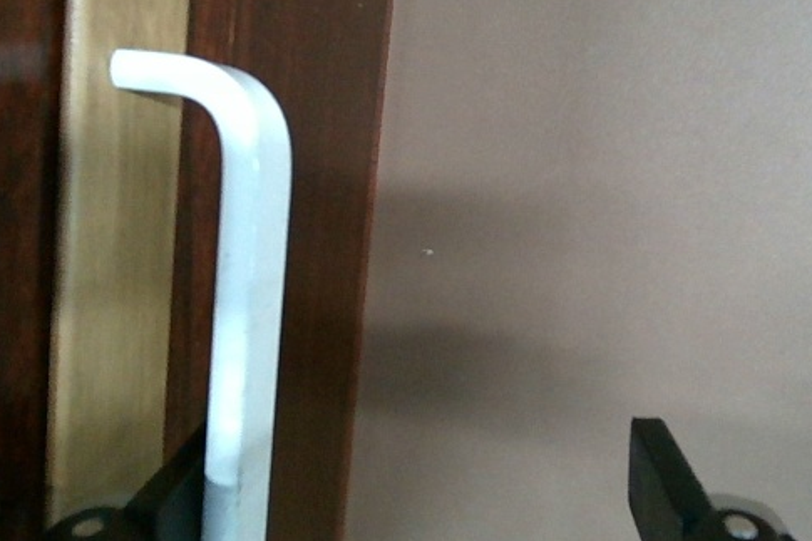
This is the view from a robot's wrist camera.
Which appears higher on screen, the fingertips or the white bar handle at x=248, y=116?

the white bar handle at x=248, y=116

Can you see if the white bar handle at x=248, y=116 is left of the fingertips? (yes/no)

yes

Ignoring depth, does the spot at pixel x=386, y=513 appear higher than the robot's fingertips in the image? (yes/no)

no

